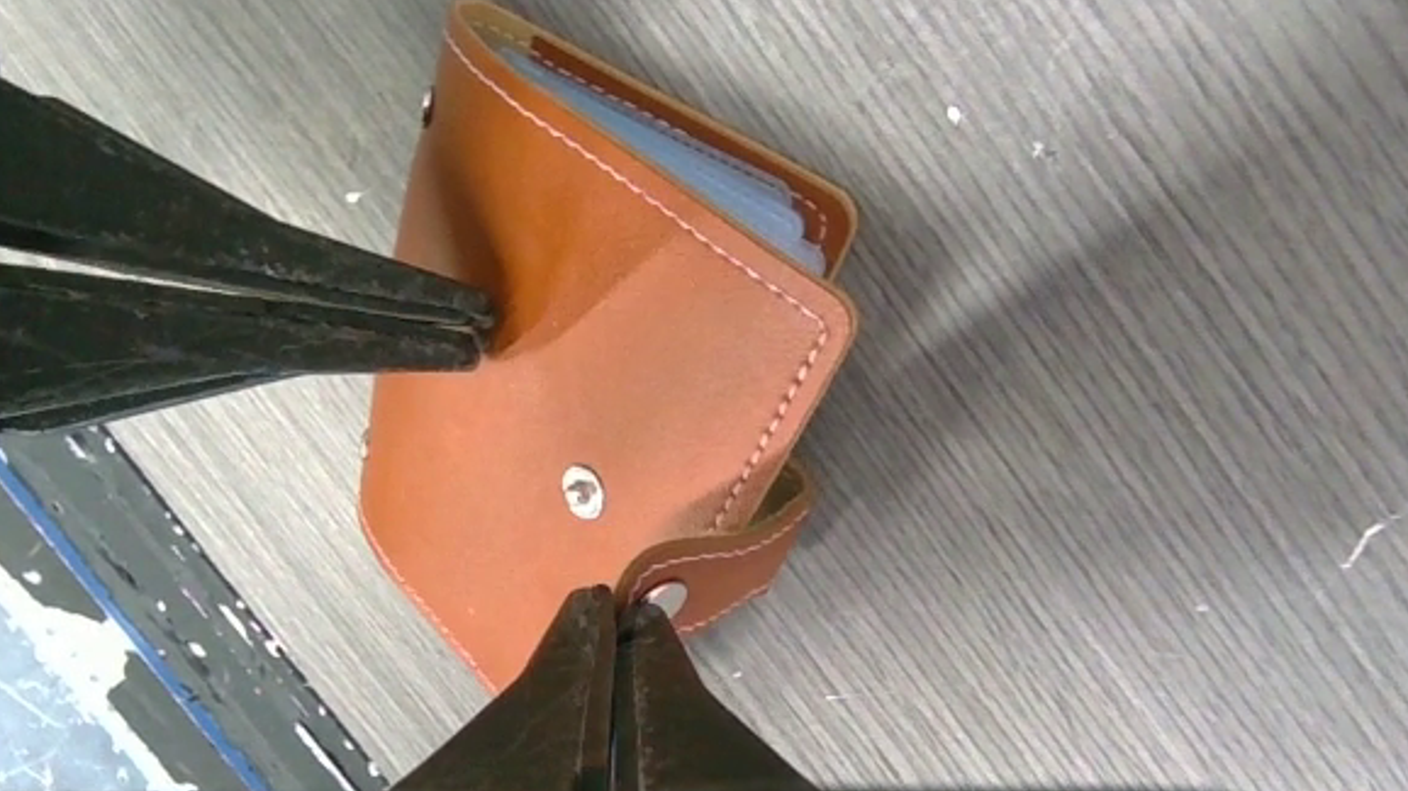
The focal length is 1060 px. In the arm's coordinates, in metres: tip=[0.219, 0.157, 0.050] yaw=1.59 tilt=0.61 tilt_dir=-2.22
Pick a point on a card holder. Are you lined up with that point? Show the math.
Card holder: pixel (576, 468)
Where the gripper would land if it went straight down: (741, 489)
Gap right in the picture ≈ -0.018 m
Gap up in the picture ≈ 0.011 m
Picture right, in the arm's axes = (cos(yaw), sin(yaw)) = (cos(1.59), sin(1.59)) = (-0.019, 1.000)
Picture up, in the arm's axes = (-sin(yaw), cos(yaw)) = (-1.000, -0.019)
Move = gap right * picture right + gap up * picture up = -0.018 * (-0.019, 1.000) + 0.011 * (-1.000, -0.019) = (-0.011, -0.018) m
New position = tip + move = (0.219, 0.157) + (-0.011, -0.018) = (0.208, 0.139) m
Length of the move = sqrt((-0.011)^2 + (-0.018)^2) = 0.021 m
Lined up (within 0.02 m)? 0.021 >= 0.02, so no
